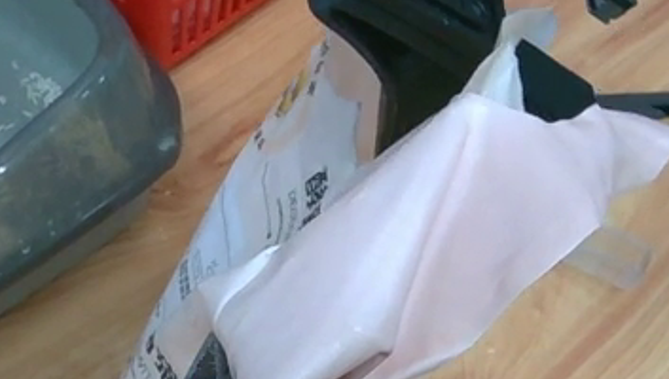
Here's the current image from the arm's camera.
**Of the two, pixel 108,198 and pixel 279,6, which is closest to the camera? Answer in a sentence.**
Between pixel 108,198 and pixel 279,6, the lens is nearest to pixel 108,198.

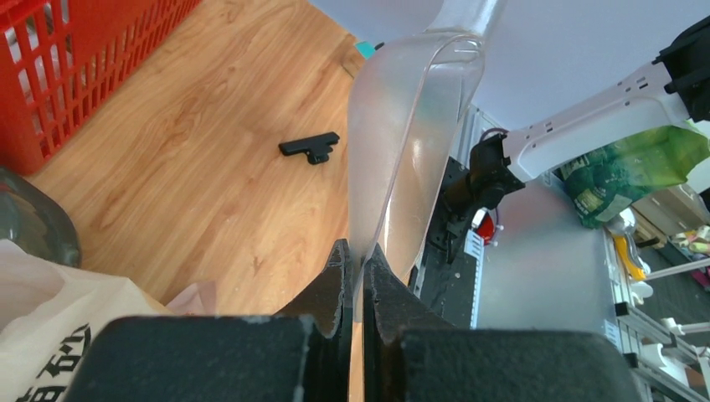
**Of the two, pixel 265,58 and pixel 270,212, which is closest to the camera? Answer in a sentence.**
Between pixel 265,58 and pixel 270,212, the lens is nearest to pixel 270,212.

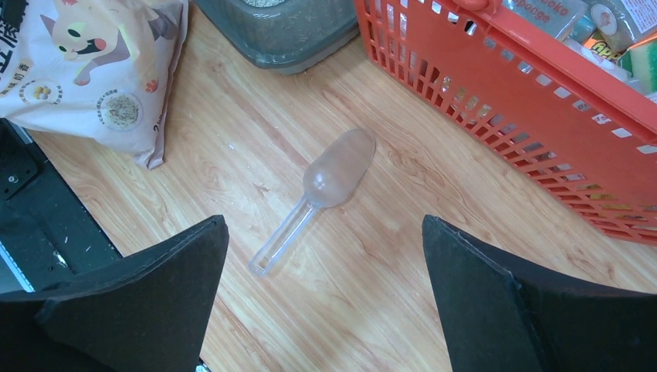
**Of the two, pixel 303,174 and pixel 528,353, which is closest to the camera? Answer in a sentence.**
Between pixel 303,174 and pixel 528,353, the lens is nearest to pixel 528,353.

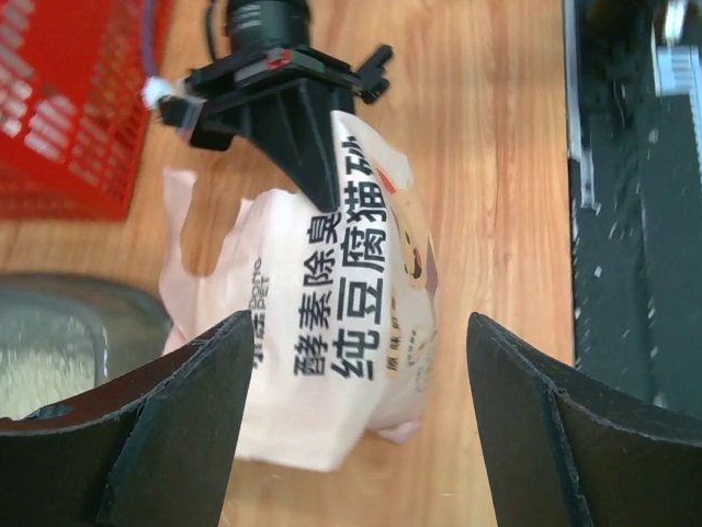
**Of the two, pixel 333,201 and pixel 157,419, which is closest to the camera? Answer in a sentence.**
Between pixel 333,201 and pixel 157,419, the lens is nearest to pixel 157,419.

